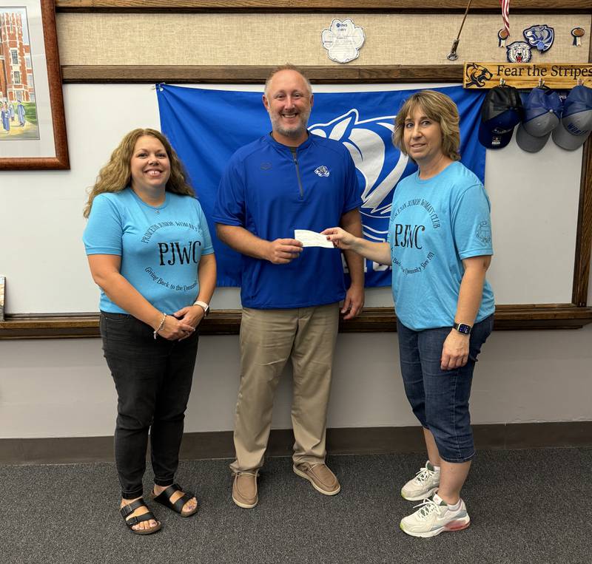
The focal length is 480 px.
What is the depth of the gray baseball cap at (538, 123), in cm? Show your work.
Edges: (544, 86), (528, 153)
True size ~ 30.8 cm
Size in the image = sqrt((544 - 528)**2 + (153 - 86)**2) = 69 px
Depth = focal length * true size / size in the image = 480 * 30.8 / 69 = 214.3 cm
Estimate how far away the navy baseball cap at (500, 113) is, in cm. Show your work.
Edges: (502, 85), (496, 149)
True size ~ 28.9 cm
Size in the image = sqrt((502 - 496)**2 + (149 - 85)**2) = 64 px
Depth = focal length * true size / size in the image = 480 * 28.9 / 64 = 216.8 cm
